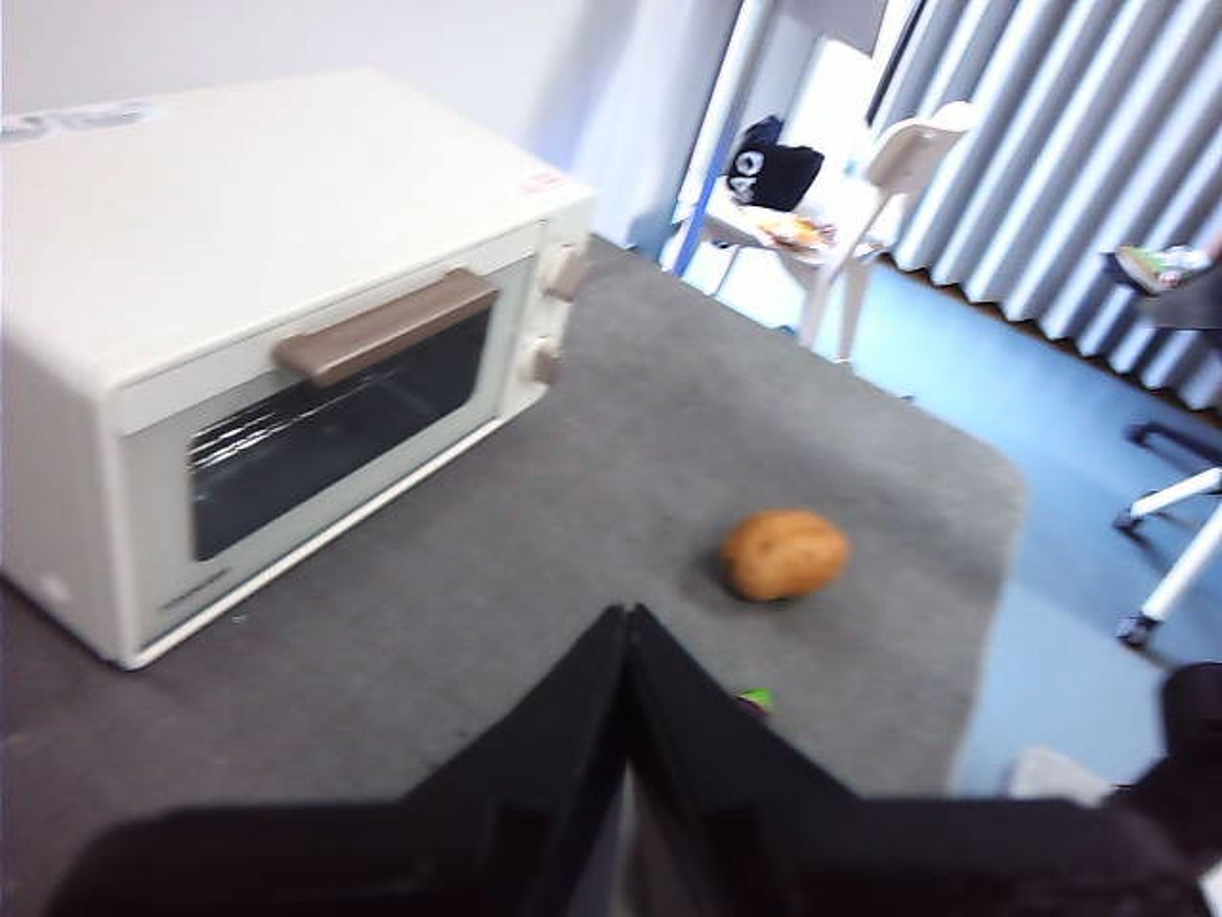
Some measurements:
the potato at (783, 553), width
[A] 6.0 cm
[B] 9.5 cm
[A]
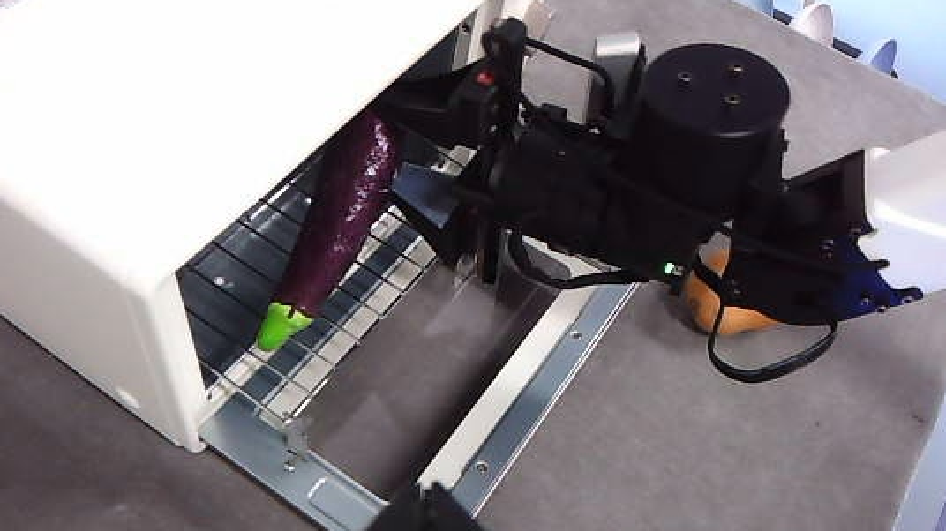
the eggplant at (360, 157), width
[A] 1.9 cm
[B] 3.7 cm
[B]
